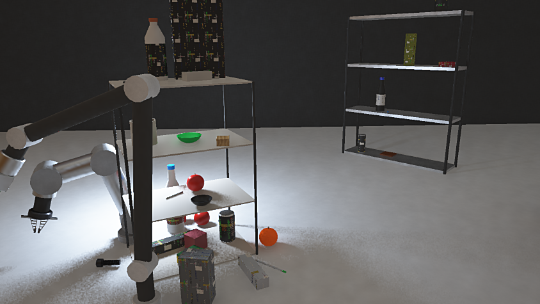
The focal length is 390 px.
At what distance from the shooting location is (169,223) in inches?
67.23

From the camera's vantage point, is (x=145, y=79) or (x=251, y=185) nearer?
(x=145, y=79)

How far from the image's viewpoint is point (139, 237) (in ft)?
3.765

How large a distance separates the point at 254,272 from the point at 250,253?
195 mm

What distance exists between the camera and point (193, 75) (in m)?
1.383

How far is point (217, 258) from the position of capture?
1.504 m

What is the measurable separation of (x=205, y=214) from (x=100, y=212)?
56.9 cm

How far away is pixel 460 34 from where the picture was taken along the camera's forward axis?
2208 mm

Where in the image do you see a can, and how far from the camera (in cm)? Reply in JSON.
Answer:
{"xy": [226, 226], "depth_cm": 159.5}

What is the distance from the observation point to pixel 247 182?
7.639 ft

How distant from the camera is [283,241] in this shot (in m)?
1.634

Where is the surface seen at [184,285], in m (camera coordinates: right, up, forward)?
(-0.267, -0.416, 1.227)

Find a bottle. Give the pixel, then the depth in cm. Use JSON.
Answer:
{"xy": [156, 51], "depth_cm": 138.1}

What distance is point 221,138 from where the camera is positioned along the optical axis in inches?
54.55

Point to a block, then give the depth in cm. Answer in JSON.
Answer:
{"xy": [196, 75], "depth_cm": 139.2}

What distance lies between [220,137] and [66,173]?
0.617 meters

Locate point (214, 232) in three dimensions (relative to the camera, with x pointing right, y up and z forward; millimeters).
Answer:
(-245, -350, 1713)

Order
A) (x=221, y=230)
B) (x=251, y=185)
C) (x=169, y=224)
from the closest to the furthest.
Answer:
(x=221, y=230), (x=169, y=224), (x=251, y=185)

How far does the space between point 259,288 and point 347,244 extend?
1.529 feet

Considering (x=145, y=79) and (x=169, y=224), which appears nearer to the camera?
(x=145, y=79)
